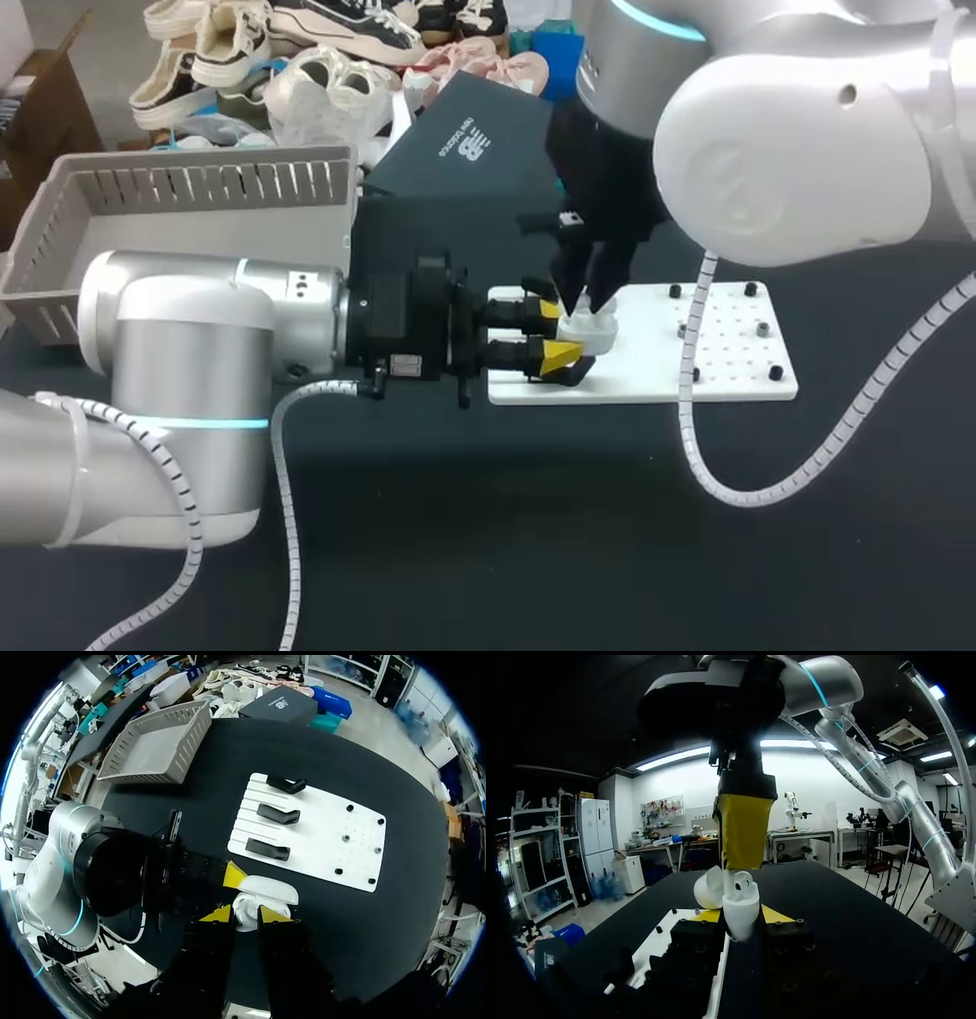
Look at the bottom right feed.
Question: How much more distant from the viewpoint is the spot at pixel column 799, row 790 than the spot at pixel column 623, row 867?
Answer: Subtracting the depth of the spot at pixel column 623, row 867 from that of the spot at pixel column 799, row 790 gives 0.89m.

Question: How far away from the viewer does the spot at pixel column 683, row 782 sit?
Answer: In this image, the depth of the spot at pixel column 683, row 782 is roughly 3.07m.

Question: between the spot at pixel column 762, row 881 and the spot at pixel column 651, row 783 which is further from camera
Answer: Given the spot at pixel column 762, row 881 and the spot at pixel column 651, row 783, the farther one from the lens is the spot at pixel column 651, row 783.

